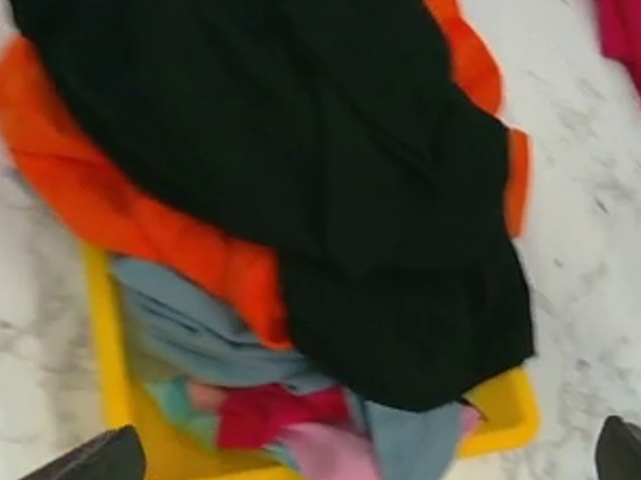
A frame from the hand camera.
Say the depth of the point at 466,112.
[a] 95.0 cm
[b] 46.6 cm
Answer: [b] 46.6 cm
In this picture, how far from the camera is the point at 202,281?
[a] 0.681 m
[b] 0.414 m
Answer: [b] 0.414 m
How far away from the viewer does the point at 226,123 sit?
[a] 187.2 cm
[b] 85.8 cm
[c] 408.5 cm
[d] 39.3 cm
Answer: [d] 39.3 cm
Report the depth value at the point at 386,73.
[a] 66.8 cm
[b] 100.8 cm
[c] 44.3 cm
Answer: [c] 44.3 cm
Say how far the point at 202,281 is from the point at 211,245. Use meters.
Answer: 0.018 m
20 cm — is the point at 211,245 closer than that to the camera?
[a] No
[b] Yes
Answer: [a] No
